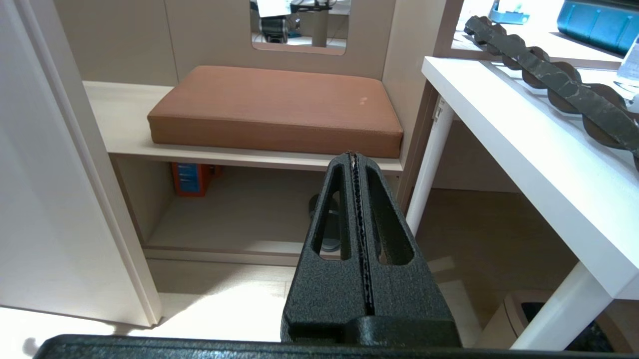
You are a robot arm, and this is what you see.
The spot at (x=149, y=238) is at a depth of 1041 millimeters.
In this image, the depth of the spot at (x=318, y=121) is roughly 847 millimeters.
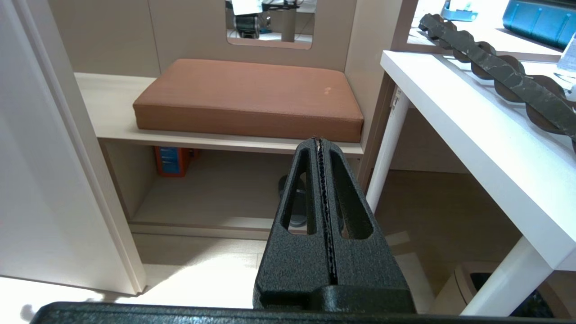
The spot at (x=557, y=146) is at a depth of 344 millimeters.
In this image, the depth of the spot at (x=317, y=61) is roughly 1167 millimeters.
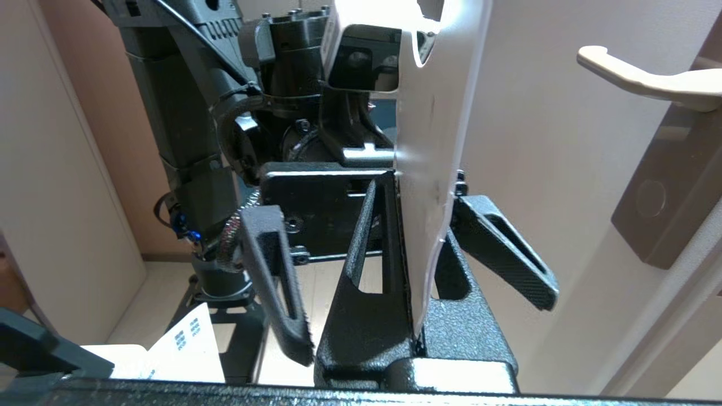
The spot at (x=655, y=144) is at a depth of 315 millimeters.
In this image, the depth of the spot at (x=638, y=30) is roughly 363 millimeters.
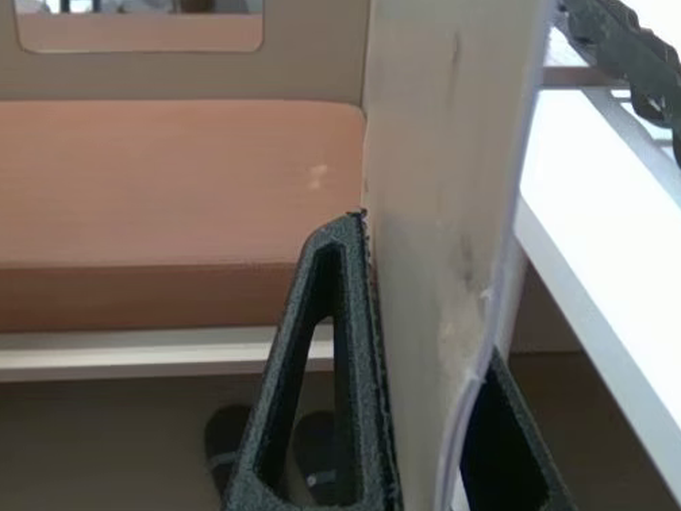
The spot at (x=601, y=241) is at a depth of 562 millimeters.
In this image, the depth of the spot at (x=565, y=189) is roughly 623 millimeters.
